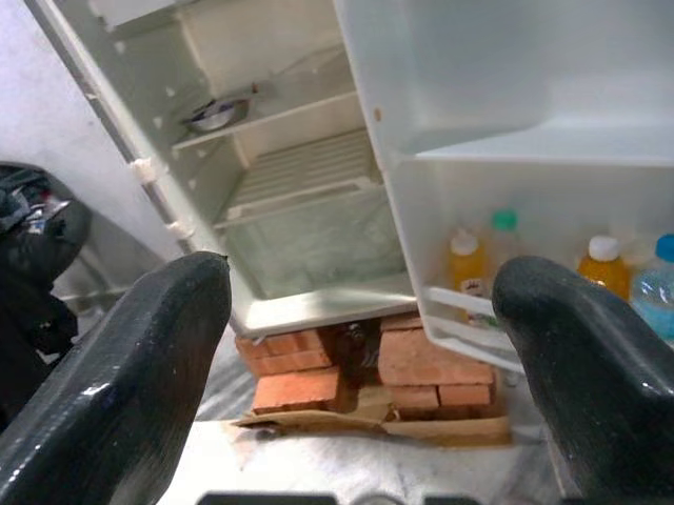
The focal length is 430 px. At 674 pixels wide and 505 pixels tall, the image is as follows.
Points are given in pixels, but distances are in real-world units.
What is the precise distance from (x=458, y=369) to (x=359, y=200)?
1.219 feet

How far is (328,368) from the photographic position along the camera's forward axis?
3.343 feet

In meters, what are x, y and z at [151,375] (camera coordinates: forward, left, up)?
(0.063, 0.029, -0.018)

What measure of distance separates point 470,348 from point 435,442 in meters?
0.332

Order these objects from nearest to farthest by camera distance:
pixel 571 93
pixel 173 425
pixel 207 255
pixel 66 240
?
pixel 173 425
pixel 207 255
pixel 571 93
pixel 66 240

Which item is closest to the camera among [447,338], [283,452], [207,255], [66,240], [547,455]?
[207,255]

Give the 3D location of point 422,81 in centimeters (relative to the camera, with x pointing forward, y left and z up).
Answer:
(51.0, -9.4, 20.6)

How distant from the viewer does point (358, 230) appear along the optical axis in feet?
2.884

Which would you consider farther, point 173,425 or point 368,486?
point 368,486

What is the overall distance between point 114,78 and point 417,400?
79.4 centimetres

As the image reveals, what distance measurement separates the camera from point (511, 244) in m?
0.573

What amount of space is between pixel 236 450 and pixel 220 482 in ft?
0.239

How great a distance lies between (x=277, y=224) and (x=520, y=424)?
25.25 inches

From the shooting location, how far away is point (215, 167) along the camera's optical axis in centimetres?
92.7

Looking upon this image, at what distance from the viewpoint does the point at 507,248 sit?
58.0cm

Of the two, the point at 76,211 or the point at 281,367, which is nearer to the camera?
the point at 281,367

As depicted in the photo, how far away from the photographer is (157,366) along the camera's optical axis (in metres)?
0.064

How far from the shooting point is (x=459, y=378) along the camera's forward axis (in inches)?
31.93

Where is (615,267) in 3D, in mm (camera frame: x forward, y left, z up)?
(491, -312, -16)

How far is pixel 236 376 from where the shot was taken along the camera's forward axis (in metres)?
1.178

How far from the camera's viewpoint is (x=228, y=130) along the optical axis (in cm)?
75.9

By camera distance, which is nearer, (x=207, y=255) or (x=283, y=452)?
(x=207, y=255)

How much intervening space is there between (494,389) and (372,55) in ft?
2.166
